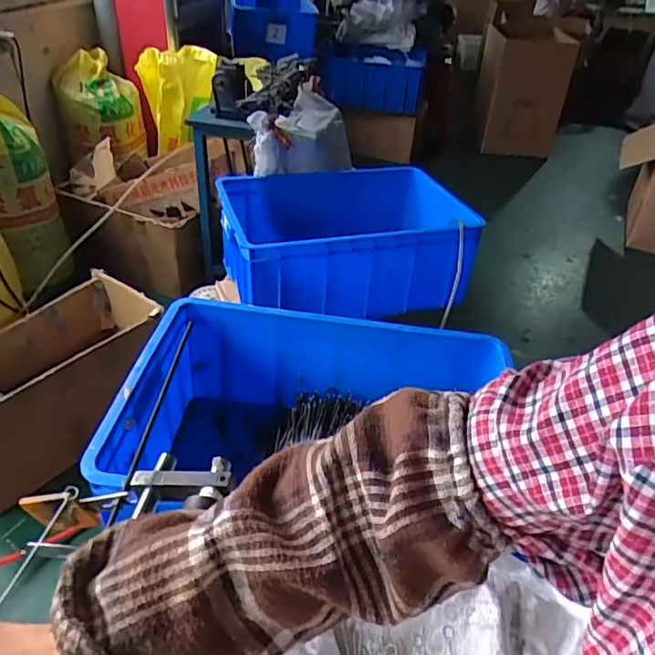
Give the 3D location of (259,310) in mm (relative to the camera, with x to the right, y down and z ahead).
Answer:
(-123, -30, 990)

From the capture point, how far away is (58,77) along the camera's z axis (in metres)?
1.91

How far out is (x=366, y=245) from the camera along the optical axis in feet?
4.10

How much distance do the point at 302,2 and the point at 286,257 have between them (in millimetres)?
1840

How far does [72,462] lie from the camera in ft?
4.04

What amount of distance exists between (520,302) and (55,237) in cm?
160.4

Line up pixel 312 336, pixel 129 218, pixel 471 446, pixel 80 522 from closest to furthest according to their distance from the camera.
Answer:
pixel 471 446 → pixel 80 522 → pixel 312 336 → pixel 129 218

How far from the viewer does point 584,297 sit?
216.9cm

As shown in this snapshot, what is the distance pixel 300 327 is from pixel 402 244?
0.41 m

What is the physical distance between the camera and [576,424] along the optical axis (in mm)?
271

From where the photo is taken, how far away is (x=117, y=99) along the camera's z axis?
2.01m

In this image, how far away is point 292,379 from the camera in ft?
3.53

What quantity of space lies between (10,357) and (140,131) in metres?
1.14

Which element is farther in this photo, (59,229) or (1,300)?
(59,229)

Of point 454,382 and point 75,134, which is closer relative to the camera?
point 454,382

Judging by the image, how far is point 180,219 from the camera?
178.4 cm

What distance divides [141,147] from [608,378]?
7.232 feet

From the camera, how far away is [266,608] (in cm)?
32.8

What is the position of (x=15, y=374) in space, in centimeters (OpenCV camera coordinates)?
(-76.8, 11.6, 134.9)

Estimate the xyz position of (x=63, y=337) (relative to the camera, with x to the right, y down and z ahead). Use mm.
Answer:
(-688, 25, 1430)

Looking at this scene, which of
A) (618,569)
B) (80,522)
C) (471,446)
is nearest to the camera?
(618,569)

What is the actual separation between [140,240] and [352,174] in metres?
0.71

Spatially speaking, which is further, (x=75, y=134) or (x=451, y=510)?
(x=75, y=134)
